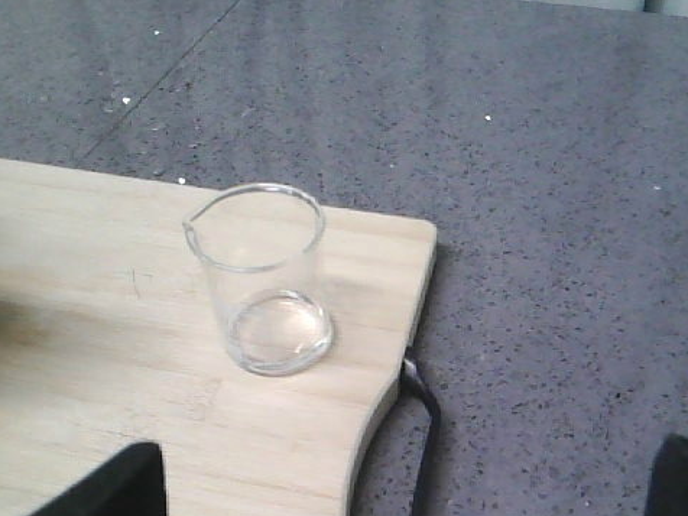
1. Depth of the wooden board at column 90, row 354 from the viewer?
Approximately 28.3 cm.
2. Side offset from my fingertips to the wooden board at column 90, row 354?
Left: 12.9 cm.
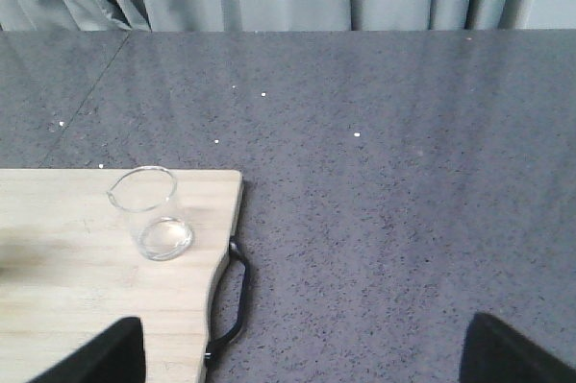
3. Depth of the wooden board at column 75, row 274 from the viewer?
Approximately 36.8 cm.
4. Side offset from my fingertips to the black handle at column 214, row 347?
Left: 6.5 cm.
